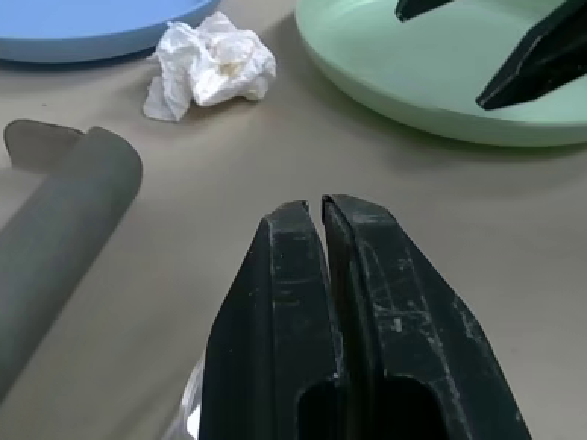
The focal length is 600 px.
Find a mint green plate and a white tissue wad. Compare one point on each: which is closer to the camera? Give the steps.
Mint green plate: pixel (405, 78), depth ~ 29.4 cm
White tissue wad: pixel (214, 62), depth ~ 26.0 cm
Compare the depths: 26.0 < 29.4
Closer: white tissue wad
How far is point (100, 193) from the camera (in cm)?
19.8
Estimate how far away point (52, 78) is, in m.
0.283
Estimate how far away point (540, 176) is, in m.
0.244
